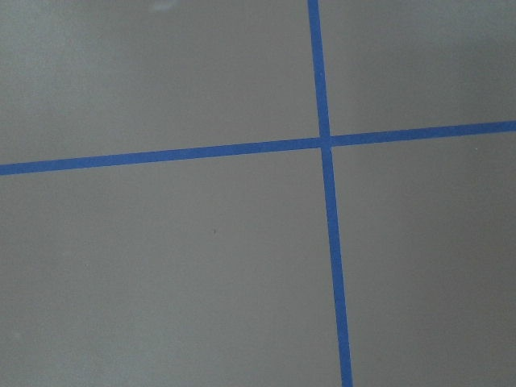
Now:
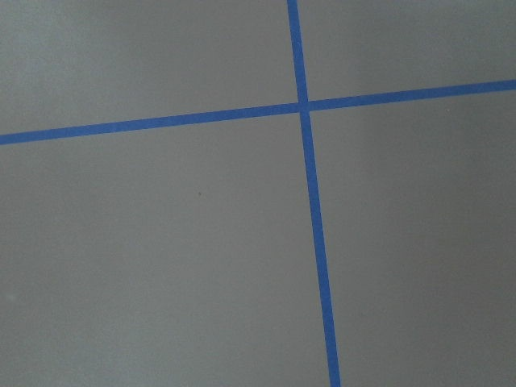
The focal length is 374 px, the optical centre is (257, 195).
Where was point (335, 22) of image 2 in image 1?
[360, 54]
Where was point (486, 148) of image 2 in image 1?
[513, 189]
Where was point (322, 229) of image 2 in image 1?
[342, 269]
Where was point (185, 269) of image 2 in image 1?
[198, 308]
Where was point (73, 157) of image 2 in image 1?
[84, 189]
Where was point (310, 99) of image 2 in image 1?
[331, 134]
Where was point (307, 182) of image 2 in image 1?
[327, 220]
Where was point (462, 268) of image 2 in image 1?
[484, 312]
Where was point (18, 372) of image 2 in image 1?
out of view
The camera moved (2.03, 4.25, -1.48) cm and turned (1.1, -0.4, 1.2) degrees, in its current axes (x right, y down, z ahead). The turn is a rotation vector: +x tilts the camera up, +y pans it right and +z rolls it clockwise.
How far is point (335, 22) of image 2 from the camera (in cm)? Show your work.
Match in image 1: (360, 54)
Lens distortion: small
With the camera's turn undone = (360, 54) rotated by (-1.1, 0.4, -1.2) degrees = (359, 60)
Parallax in y = 60 − 22 = 38 px
Pixels from centre = 60 − 195 = -135 px
Depth = (focal length × move down − pixels from centre × move ahead) / parallax = (374 × 4.25 − (-135) × (-1.48)) / 38 = (1589.5 − 199.8) / 38 = 1389.7 / 38 = 36.6 cm
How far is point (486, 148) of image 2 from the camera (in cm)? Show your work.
Match in image 1: (513, 189)
Lens distortion: small
With the camera's turn undone = (513, 189) rotated by (-1.1, 0.4, -1.2) degrees = (517, 191)
Parallax in y = 191 − 148 = 43 px
Pixels from centre = 191 − 195 = -4 px
Depth = (focal length × move down − pixels from centre × move ahead) / parallax = (374 × 4.25 − (-4) × (-1.48)) / 43 = (1589.5 − 5.92) / 43 = 1583.58 / 43 = 36.8 cm
